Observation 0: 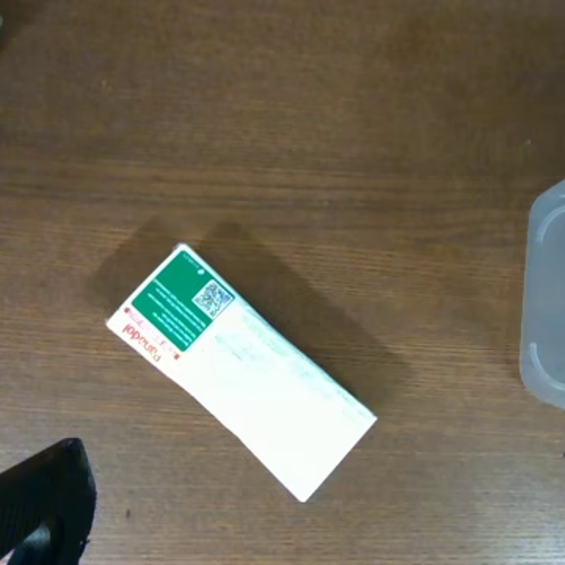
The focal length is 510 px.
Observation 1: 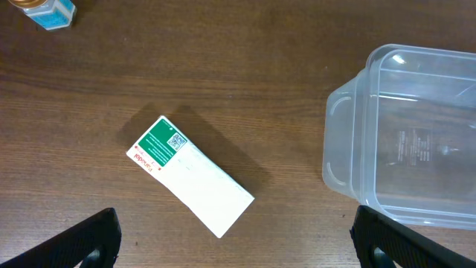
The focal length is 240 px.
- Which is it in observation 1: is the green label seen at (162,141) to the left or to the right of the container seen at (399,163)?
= left
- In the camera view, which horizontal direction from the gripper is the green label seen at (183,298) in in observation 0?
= left
